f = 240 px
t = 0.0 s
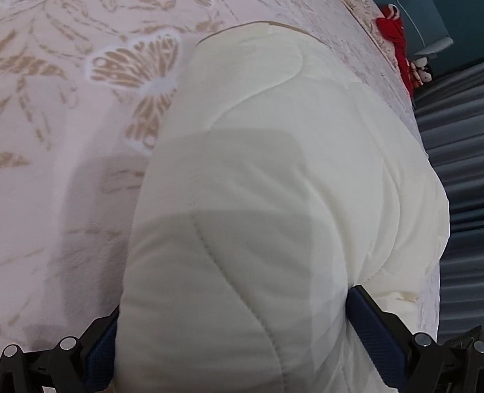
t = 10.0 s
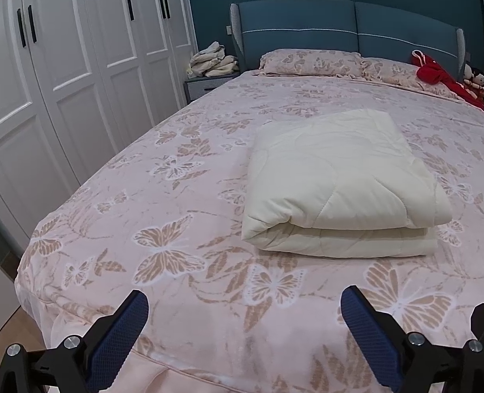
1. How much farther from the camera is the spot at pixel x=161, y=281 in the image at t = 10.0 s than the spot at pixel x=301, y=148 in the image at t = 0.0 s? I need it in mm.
187
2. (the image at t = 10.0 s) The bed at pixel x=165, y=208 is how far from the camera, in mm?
406
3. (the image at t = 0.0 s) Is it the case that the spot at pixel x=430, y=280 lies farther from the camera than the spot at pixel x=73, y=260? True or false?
true
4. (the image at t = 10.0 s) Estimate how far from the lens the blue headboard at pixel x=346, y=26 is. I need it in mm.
1391
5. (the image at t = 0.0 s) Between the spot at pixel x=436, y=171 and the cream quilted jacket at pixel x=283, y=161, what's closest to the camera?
cream quilted jacket at pixel x=283, y=161
